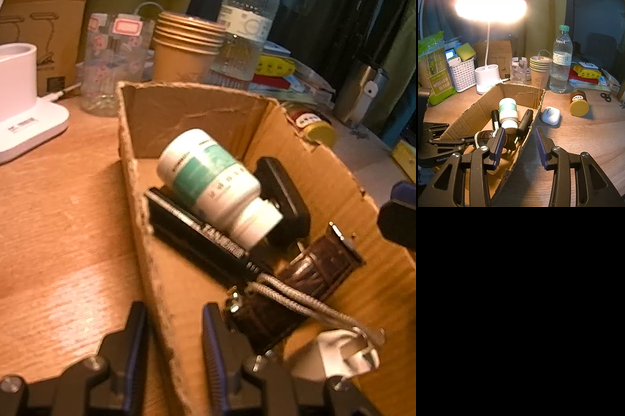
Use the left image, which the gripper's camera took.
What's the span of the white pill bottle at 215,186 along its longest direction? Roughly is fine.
3 inches
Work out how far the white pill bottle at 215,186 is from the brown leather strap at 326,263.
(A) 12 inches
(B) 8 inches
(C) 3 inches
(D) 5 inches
(C) 3 inches
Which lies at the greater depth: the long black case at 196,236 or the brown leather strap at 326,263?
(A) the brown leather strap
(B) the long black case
(B) the long black case
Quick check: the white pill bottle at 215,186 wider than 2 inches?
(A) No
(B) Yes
(A) No
